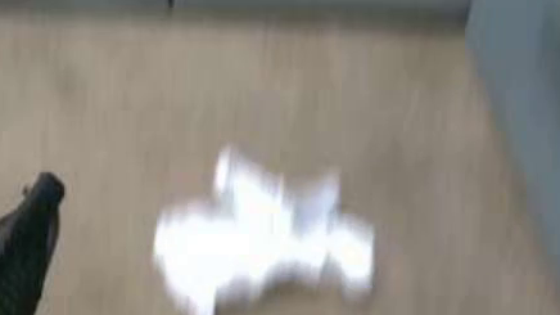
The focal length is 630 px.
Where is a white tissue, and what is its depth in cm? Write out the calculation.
Location: (222, 251)
Endpoints: (157, 265), (336, 209)
Apparent span = sqrt((336 - 157)**2 + (265 - 209)**2) = 188 px
Actual span ~ 17.9 cm
Distance = focal length * actual span / apparent span = 630 * 17.9 / 188 = 60.0 cm
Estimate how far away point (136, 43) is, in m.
0.799
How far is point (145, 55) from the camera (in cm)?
78.0
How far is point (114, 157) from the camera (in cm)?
66.0
